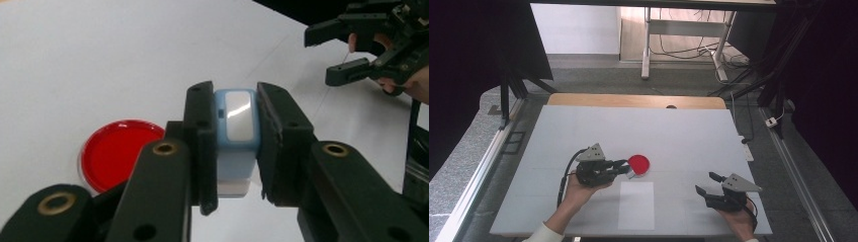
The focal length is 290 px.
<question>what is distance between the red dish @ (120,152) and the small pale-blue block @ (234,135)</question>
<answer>15.2 cm</answer>
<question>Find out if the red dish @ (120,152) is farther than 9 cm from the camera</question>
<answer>yep</answer>
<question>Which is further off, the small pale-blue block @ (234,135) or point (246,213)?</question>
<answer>point (246,213)</answer>
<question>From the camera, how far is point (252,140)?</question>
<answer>10.2 cm</answer>
